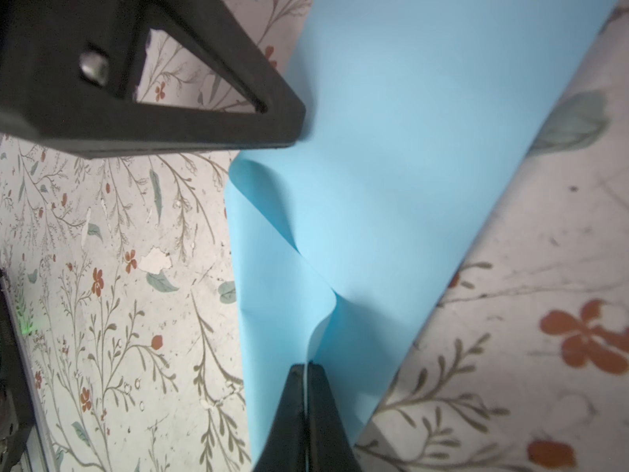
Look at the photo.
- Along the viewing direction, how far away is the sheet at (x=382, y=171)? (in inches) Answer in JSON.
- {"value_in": 3.6}
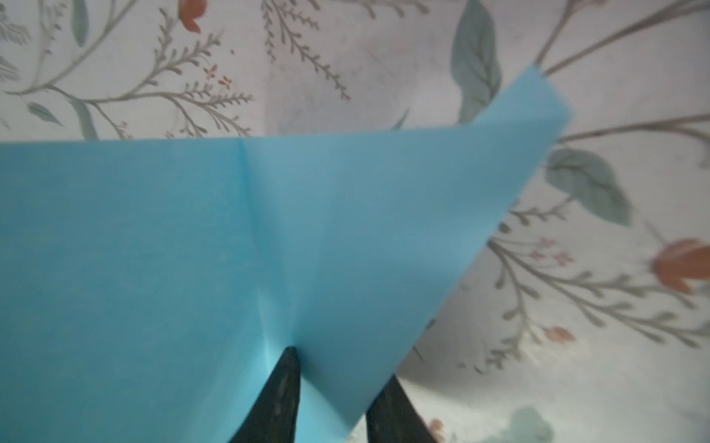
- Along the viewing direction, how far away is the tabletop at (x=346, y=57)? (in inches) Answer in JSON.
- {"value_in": 3.0}
